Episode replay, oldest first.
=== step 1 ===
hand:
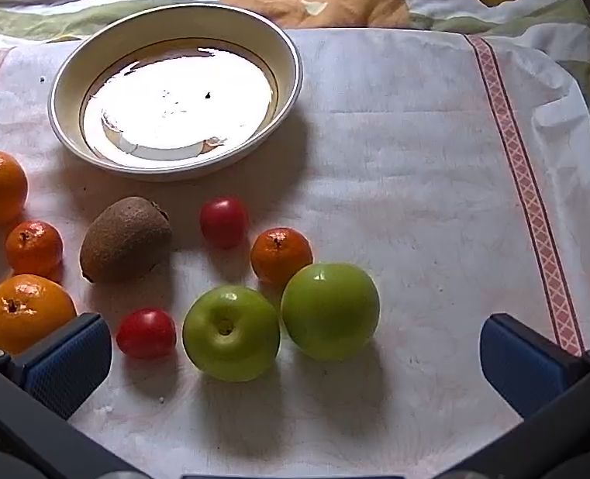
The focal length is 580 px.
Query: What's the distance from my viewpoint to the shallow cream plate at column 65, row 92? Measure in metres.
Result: Approx. 0.433 meters.
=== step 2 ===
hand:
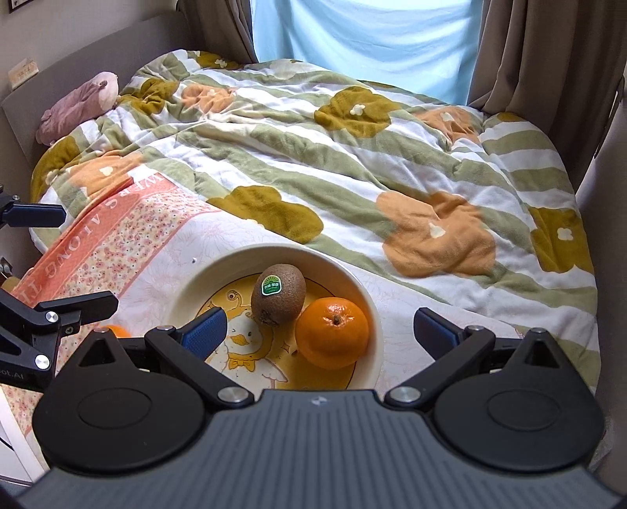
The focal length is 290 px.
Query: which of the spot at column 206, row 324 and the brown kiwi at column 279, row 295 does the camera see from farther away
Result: The brown kiwi at column 279, row 295.
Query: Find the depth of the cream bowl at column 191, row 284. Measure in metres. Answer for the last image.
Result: Approx. 0.269 meters.
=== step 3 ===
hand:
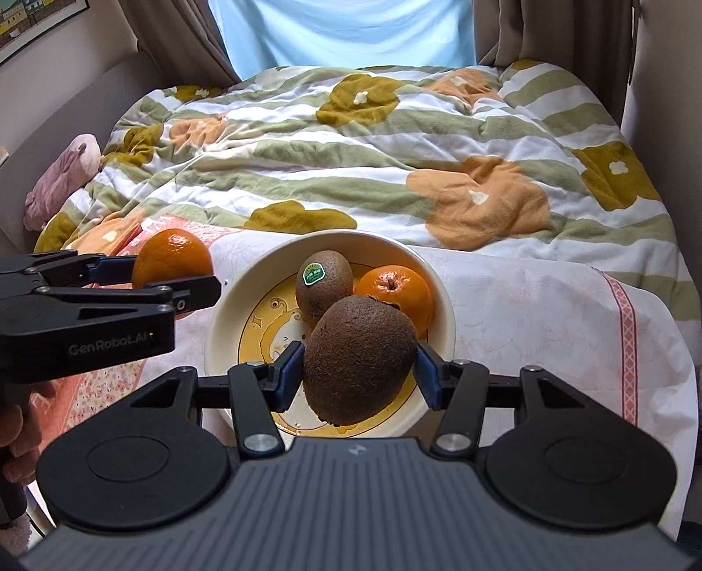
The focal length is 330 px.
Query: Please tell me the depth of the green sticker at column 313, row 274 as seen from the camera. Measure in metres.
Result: Approx. 0.261 meters.
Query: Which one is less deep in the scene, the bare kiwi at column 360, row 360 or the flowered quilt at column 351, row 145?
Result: The bare kiwi.
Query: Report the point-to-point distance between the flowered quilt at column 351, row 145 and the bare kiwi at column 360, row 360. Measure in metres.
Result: Approx. 0.703 meters.
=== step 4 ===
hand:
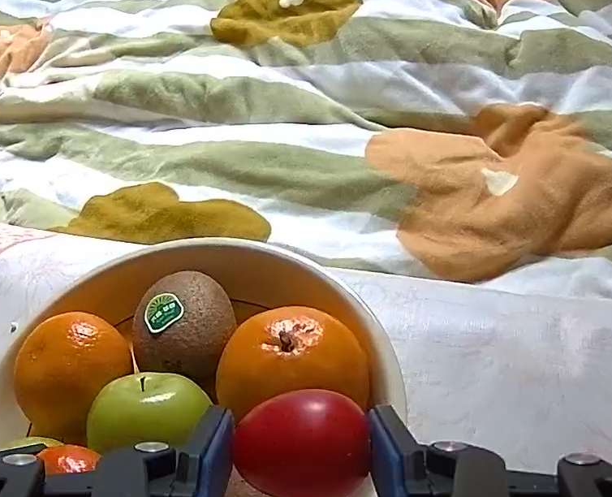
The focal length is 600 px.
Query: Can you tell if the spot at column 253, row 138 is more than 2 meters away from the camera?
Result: No.
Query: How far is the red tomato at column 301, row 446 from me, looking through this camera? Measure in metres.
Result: Approx. 0.125 meters.
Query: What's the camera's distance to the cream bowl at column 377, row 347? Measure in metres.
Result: Approx. 0.243 meters.
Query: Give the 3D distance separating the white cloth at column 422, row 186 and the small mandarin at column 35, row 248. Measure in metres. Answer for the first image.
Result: Approx. 0.270 meters.
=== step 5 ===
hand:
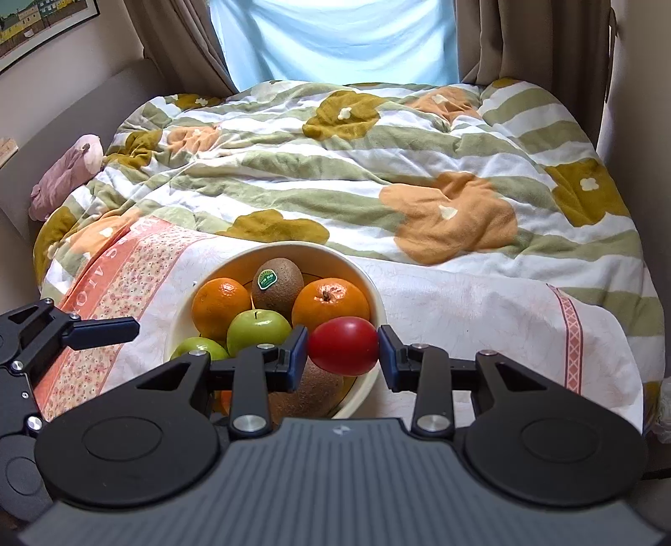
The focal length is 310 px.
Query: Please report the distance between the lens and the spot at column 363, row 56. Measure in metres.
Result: Approx. 1.186 meters.
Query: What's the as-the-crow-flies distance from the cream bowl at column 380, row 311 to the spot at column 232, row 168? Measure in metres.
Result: Approx. 0.743 meters.
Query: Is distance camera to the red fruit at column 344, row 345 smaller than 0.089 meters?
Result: No.
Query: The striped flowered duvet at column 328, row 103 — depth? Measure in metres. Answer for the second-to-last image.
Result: Approx. 0.737 meters.
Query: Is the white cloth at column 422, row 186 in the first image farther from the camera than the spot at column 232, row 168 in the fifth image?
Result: No.
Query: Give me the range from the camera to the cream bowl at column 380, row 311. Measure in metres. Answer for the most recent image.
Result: Approx. 0.241 meters.
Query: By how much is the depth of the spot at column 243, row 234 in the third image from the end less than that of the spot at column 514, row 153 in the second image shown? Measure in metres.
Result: 0.337 meters.
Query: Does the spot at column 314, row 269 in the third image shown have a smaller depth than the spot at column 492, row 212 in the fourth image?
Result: Yes.
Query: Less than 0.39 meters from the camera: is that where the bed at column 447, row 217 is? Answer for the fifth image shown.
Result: No.
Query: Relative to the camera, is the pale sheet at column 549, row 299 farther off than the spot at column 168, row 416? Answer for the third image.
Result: Yes.
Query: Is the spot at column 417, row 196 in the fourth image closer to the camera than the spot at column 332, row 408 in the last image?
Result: No.
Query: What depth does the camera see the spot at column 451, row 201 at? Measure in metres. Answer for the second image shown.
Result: Approx. 0.628 meters.
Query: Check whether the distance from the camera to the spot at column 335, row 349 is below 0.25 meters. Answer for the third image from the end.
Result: Yes.
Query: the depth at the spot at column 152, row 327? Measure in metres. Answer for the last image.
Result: Approx. 0.311 meters.
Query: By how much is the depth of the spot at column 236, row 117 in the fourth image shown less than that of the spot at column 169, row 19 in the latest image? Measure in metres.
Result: 0.254 meters.
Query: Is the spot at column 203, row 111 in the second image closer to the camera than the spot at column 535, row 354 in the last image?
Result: No.
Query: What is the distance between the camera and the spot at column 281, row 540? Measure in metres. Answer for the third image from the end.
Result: Approx. 0.034 meters.
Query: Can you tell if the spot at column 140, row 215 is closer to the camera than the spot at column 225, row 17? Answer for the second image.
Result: Yes.
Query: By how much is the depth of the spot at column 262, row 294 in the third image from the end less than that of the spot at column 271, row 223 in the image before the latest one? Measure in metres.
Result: 0.305 meters.
